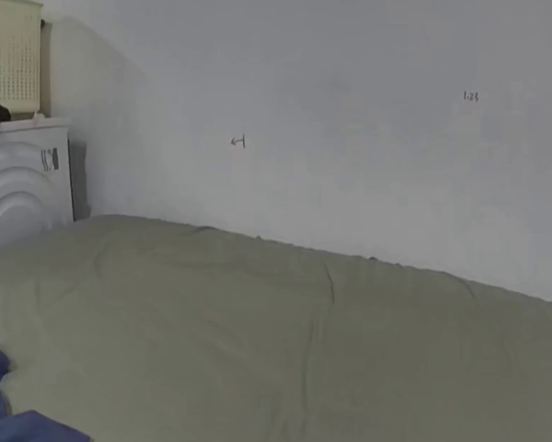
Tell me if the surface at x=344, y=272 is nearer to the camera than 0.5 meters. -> no
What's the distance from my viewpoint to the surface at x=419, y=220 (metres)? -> It's roughly 1.083 meters from the lens.
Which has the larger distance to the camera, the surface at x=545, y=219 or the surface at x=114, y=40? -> The surface at x=114, y=40 is the more distant one.
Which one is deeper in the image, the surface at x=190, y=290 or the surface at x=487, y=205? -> I'd go with the surface at x=487, y=205.
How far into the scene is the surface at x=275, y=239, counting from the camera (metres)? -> Looks like 1.229 meters.
